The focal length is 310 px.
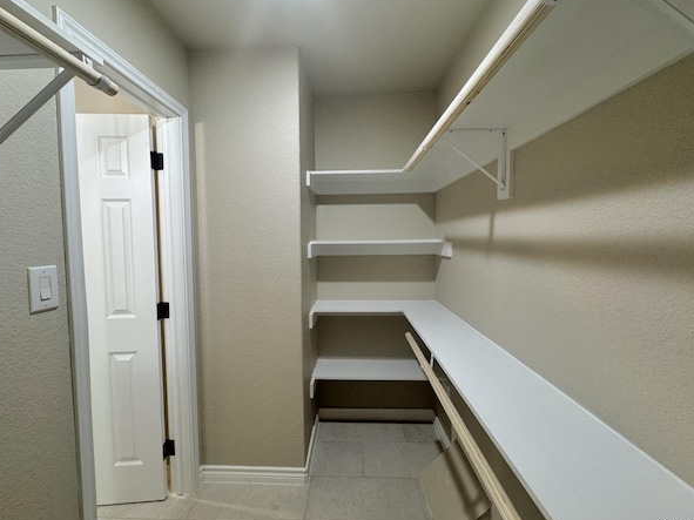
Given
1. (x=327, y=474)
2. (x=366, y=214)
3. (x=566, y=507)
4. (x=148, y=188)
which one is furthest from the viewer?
(x=366, y=214)

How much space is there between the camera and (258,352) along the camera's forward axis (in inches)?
69.7

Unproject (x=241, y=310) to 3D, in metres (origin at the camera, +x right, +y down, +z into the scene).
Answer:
(-0.61, 0.29, 1.75)

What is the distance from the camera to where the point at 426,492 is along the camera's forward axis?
167cm

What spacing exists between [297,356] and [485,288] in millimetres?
1065

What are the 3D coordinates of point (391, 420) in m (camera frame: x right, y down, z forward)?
(0.34, 1.24, 2.42)

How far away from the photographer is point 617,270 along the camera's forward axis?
0.73 m

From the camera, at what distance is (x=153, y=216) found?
5.18 feet

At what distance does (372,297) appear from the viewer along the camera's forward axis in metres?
2.36

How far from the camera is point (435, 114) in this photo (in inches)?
88.8

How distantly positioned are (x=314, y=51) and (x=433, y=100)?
986 mm

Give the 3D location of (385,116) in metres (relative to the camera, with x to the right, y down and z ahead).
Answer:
(0.28, -1.07, 2.29)

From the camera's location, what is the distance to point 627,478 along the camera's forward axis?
62 cm

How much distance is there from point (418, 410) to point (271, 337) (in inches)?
54.5

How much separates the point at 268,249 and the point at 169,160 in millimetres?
686

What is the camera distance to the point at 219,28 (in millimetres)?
1525

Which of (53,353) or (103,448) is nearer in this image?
(53,353)

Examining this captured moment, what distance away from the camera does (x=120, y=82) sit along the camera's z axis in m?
1.26

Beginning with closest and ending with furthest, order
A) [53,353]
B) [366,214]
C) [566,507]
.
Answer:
[566,507], [53,353], [366,214]

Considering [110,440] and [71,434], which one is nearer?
[71,434]

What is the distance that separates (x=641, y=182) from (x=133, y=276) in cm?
199

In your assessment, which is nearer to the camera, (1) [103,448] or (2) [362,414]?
(1) [103,448]

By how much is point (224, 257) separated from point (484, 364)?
1.39m
